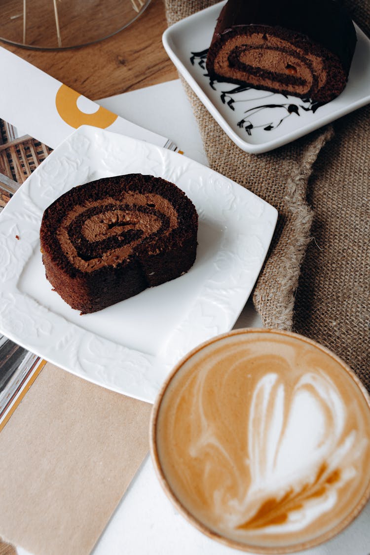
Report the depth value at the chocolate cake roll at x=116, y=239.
Roughly 15.9 inches.

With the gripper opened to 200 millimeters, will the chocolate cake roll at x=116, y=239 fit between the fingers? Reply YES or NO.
YES.

